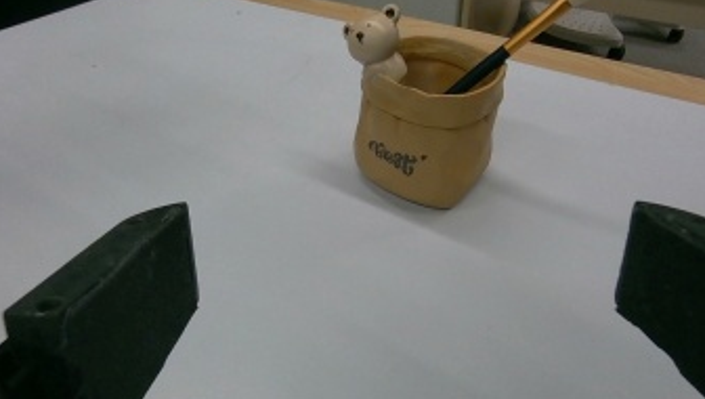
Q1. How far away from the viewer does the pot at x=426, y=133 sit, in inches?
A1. It's about 9.3 in away.

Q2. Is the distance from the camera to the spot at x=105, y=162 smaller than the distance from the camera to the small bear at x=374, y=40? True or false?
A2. False.

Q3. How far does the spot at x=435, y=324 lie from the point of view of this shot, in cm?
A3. 21.3 cm.

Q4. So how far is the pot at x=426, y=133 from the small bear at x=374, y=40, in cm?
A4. The distance is about 5.4 cm.

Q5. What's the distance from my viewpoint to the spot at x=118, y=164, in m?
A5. Around 0.319 m.

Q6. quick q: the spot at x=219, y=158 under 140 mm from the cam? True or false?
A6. False.

